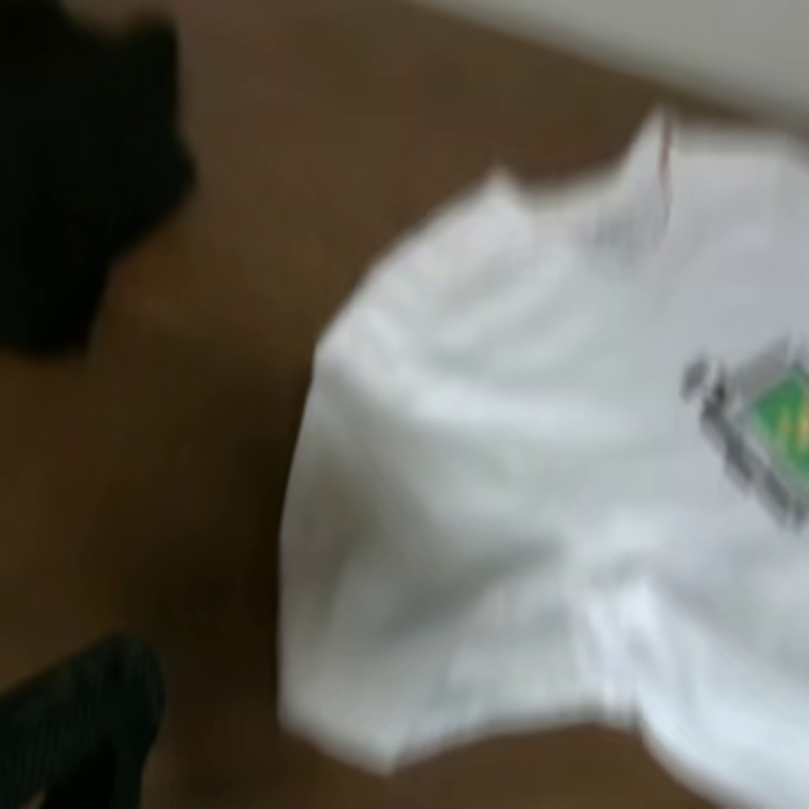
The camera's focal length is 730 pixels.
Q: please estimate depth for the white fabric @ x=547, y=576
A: 12.8 inches.
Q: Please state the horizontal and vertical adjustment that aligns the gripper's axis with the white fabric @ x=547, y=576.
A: Right: 0.7 inches, then down: 5.5 inches.
